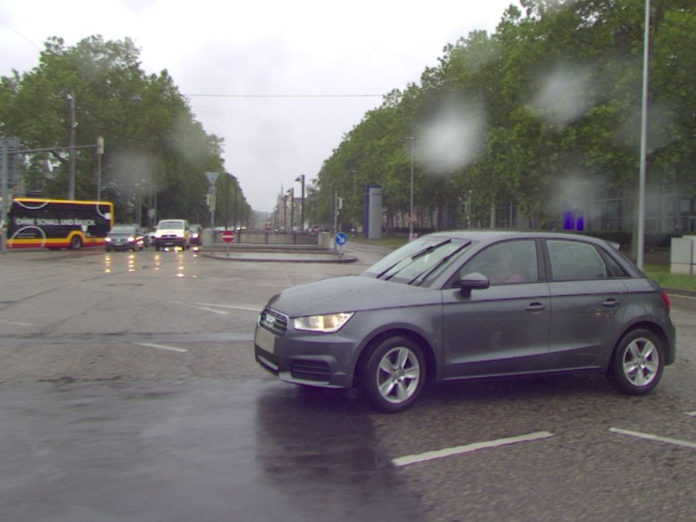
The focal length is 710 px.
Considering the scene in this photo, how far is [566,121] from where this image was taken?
31.6m

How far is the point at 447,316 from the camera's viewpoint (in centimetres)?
565

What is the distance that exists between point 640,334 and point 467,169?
1611 inches

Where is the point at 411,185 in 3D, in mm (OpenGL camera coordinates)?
(5378, 6108, -59334)

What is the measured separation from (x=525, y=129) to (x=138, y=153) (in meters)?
34.9

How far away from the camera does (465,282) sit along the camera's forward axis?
574cm

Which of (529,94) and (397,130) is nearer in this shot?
(529,94)

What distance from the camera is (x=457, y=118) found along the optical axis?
5578 cm

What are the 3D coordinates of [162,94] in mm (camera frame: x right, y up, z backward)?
(-15271, 13172, -57153)

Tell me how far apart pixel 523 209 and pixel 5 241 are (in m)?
30.2

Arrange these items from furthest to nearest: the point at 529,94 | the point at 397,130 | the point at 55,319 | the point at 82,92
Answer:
1. the point at 397,130
2. the point at 82,92
3. the point at 529,94
4. the point at 55,319

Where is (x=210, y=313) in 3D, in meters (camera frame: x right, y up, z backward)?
(-2.02, -0.72, -10.29)

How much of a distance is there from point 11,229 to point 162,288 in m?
33.5

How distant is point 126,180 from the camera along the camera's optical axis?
71888 millimetres

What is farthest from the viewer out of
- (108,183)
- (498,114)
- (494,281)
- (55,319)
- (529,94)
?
(108,183)

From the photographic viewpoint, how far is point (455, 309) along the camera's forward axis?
18.6 ft

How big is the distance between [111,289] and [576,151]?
2328 cm

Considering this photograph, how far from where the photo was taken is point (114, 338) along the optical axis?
8.22 m

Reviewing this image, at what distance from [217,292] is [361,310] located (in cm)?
790

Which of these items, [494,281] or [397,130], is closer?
[494,281]

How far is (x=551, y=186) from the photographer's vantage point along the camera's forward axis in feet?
116

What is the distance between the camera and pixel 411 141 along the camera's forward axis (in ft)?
225

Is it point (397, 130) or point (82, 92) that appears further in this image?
point (397, 130)
